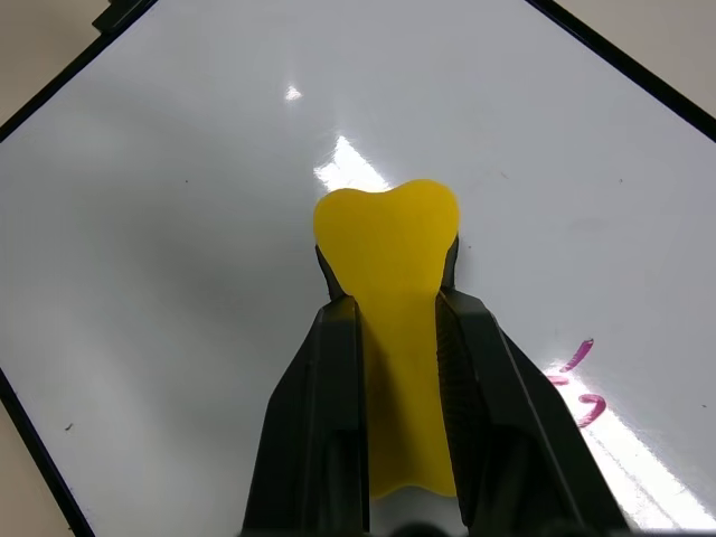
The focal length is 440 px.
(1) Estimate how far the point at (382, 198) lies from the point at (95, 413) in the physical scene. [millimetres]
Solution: ~104 mm
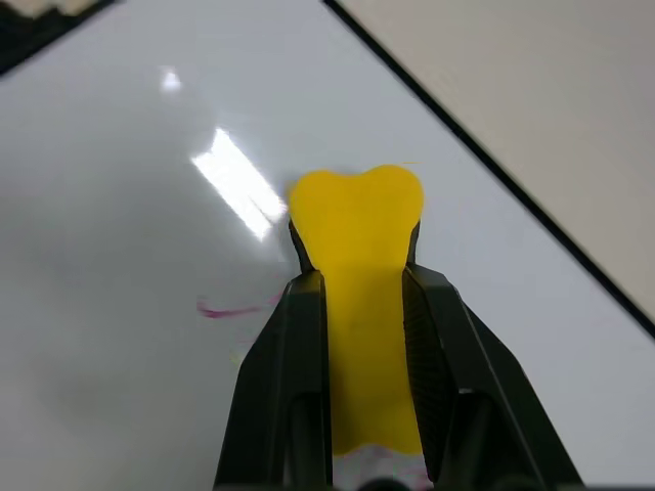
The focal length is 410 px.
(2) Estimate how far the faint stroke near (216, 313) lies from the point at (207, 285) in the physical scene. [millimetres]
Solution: ~8 mm
